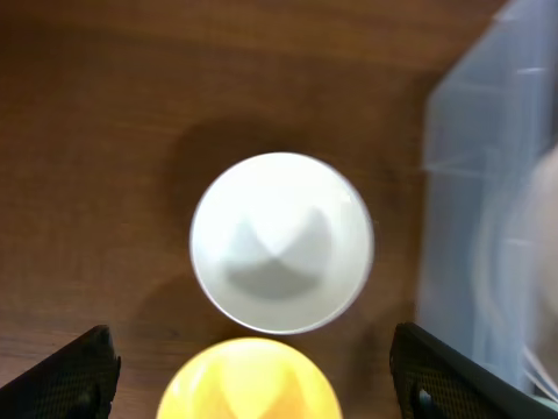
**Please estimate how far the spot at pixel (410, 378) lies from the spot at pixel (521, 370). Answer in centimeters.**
~11.5 cm.

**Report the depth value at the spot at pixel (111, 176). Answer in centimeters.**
~29.2 cm.

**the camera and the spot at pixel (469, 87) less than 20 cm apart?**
No.

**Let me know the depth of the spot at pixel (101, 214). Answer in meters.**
~0.288 m.

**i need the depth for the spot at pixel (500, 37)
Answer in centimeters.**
~23.8 cm.

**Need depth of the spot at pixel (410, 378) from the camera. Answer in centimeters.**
~8.7 cm.

